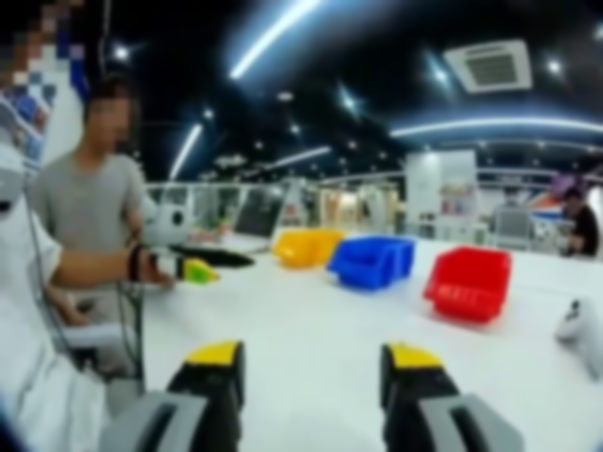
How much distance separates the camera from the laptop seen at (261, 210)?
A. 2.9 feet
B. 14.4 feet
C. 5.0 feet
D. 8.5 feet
A
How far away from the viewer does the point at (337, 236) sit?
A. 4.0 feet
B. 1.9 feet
B
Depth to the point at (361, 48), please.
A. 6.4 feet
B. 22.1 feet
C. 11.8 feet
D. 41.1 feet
A
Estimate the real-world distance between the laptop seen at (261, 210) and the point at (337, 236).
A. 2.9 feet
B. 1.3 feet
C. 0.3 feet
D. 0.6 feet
B
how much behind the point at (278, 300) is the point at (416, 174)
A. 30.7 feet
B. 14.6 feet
B
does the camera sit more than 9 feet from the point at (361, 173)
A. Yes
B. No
A
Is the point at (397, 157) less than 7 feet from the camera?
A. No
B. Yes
A
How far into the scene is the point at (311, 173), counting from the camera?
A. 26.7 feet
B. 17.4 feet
B
